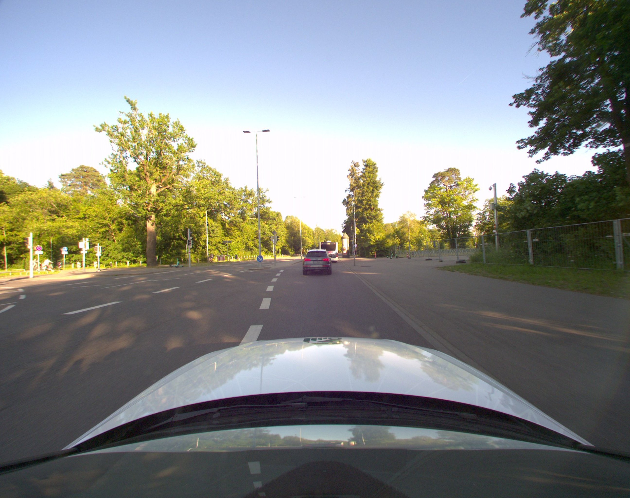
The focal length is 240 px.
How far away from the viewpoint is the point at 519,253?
12.8 meters

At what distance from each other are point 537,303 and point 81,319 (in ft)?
33.9

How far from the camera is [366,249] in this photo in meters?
45.2

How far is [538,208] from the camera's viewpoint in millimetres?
12976

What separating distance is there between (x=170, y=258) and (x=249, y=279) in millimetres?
34183

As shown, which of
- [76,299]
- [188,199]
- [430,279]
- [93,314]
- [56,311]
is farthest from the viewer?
[188,199]

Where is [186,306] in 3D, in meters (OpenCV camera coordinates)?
(-3.72, 1.61, 6.59)

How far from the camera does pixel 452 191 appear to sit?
2232 inches

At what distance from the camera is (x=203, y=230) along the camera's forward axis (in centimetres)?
3971

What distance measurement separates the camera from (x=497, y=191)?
697 inches

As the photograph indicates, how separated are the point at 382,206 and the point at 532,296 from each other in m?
56.3

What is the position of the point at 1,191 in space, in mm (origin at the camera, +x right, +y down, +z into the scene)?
(-56687, -9846, 42052)

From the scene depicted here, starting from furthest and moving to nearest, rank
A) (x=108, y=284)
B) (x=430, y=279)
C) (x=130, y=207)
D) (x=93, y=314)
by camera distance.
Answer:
1. (x=130, y=207)
2. (x=108, y=284)
3. (x=430, y=279)
4. (x=93, y=314)

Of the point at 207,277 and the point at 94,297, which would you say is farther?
the point at 207,277

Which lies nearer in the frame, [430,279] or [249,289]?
[249,289]

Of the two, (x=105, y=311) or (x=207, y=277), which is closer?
(x=105, y=311)

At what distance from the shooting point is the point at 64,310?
6.20 meters

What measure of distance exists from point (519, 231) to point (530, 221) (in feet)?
3.56

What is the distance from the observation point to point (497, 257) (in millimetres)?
14442

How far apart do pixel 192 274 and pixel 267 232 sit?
2126 inches

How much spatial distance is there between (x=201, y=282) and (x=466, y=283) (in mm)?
11497

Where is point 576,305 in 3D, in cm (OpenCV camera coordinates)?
(553, 122, 508)

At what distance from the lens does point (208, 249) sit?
48573mm
